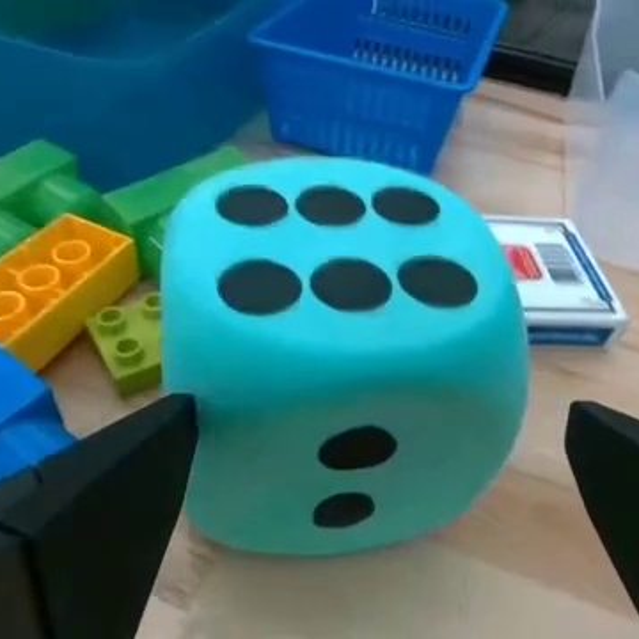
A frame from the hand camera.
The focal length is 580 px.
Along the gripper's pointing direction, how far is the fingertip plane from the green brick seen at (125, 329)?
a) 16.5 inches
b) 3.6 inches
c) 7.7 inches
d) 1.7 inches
b
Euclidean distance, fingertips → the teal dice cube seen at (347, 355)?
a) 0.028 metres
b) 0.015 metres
b
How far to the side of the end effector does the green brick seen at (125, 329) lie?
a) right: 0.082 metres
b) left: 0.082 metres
b
